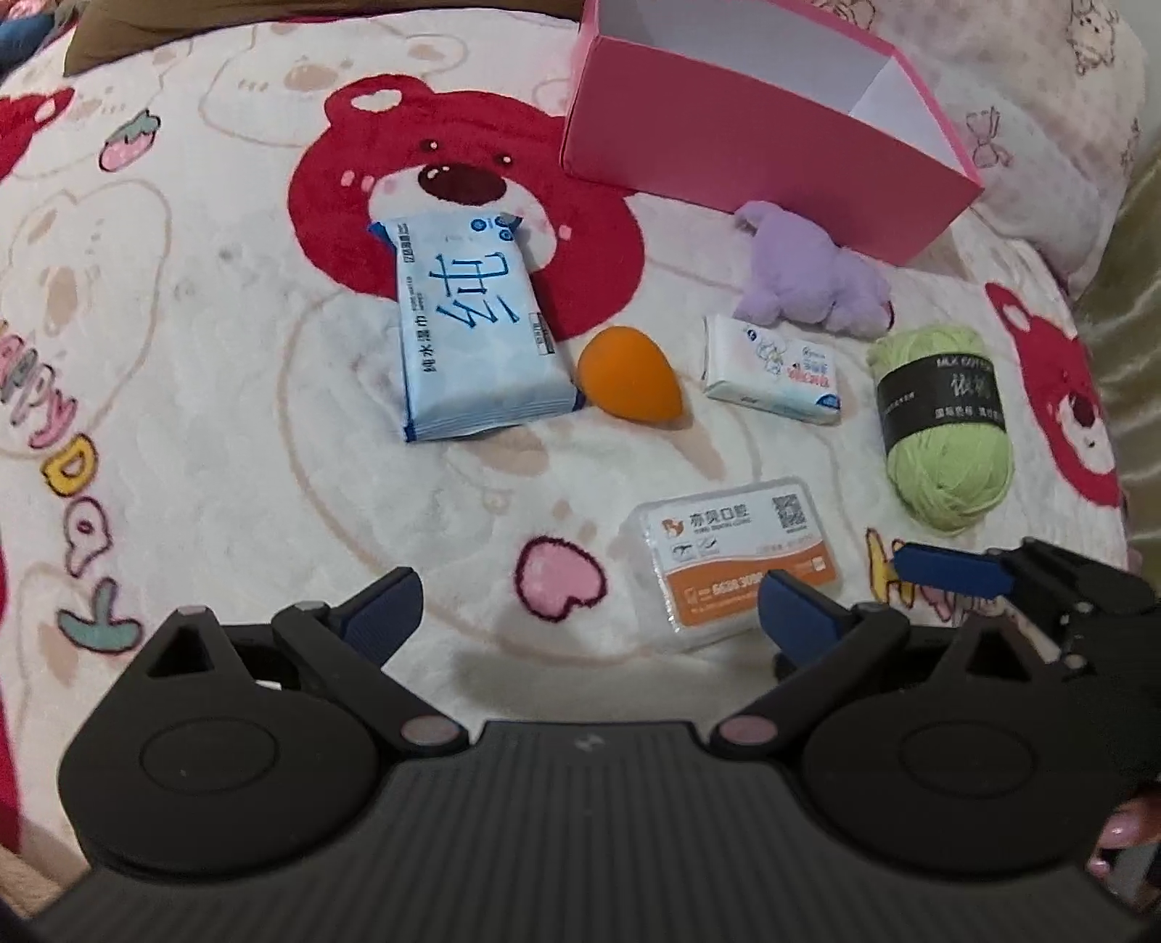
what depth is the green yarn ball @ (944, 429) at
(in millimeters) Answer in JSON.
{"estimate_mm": 234}

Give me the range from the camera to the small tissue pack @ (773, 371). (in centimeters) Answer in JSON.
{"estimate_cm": 27.1}

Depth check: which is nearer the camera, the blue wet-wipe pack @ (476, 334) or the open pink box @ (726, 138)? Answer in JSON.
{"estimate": "blue wet-wipe pack"}

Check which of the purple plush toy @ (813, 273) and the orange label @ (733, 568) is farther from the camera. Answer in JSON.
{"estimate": "purple plush toy"}

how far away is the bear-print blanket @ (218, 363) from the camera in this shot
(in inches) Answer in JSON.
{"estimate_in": 8.6}

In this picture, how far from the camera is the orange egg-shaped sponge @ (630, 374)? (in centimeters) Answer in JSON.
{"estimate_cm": 24.2}

